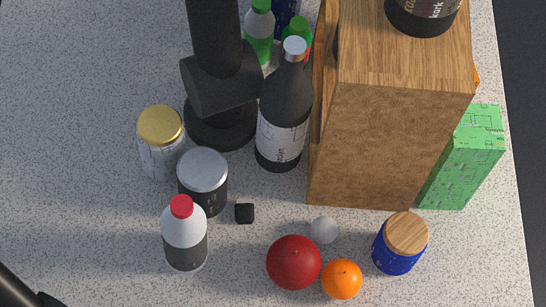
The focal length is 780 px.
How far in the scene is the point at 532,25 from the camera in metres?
2.217

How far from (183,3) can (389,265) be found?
1.930 ft

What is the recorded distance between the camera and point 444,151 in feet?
3.558

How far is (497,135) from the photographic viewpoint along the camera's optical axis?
105.2 cm

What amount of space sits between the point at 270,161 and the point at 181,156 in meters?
0.154

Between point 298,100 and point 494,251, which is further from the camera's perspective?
point 494,251

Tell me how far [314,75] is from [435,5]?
44.6cm

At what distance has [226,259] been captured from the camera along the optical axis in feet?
3.844

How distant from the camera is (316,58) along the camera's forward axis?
1324mm

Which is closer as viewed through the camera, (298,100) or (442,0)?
(442,0)

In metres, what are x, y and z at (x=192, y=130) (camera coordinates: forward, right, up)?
(1.228, -0.126, 0.037)

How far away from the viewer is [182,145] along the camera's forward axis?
3.784 feet

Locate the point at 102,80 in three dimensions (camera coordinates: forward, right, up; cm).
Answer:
(129.6, -28.3, 12.1)

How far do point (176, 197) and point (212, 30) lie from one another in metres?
0.231

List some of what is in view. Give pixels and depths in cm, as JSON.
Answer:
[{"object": "jar", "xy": [160, 141], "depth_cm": 110.9}, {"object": "bottle", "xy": [260, 30], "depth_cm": 122.5}]

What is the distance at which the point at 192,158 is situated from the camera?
1121 millimetres

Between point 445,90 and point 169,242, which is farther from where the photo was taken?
point 169,242

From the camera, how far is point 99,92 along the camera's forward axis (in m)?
1.285
